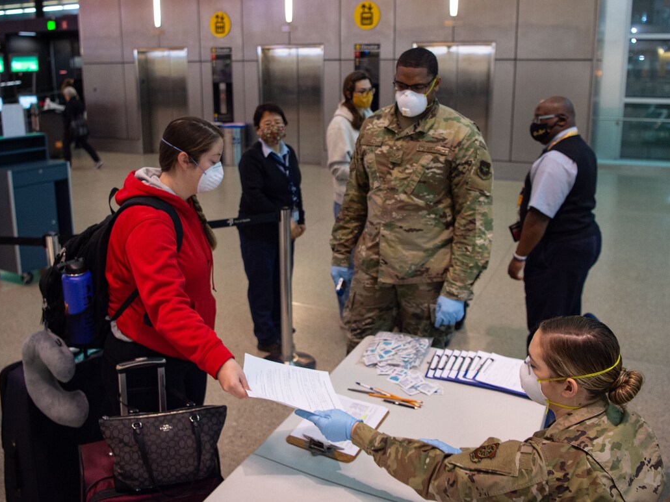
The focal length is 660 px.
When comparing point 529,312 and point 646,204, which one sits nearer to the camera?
point 529,312

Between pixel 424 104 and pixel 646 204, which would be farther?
pixel 646 204

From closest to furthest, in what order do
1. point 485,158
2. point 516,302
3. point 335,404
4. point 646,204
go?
point 335,404
point 485,158
point 516,302
point 646,204

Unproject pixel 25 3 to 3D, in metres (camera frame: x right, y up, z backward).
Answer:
(-9.69, 7.76, -20.71)

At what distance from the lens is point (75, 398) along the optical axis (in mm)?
2139

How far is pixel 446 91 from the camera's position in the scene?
11193 mm

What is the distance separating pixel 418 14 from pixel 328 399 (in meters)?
10.1

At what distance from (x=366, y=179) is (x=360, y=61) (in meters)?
9.08

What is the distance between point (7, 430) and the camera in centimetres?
230

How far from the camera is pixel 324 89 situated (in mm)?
11892

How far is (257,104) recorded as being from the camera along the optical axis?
1229 centimetres

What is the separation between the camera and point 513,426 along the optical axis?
1951mm

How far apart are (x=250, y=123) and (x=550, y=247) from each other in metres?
10.1

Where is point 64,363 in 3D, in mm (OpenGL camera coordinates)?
(-825, -344, -2012)

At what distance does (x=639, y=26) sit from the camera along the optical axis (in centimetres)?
1165

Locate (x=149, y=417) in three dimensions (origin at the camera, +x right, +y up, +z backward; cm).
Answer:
(-48, -43, -172)

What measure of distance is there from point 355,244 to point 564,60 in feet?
27.2

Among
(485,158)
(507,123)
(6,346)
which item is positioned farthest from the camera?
(507,123)

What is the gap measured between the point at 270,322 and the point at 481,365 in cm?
197

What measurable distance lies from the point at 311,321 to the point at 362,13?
8084 millimetres

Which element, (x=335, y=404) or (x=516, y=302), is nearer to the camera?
(x=335, y=404)

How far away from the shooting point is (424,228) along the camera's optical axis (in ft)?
8.73

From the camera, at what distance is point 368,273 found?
9.12 feet
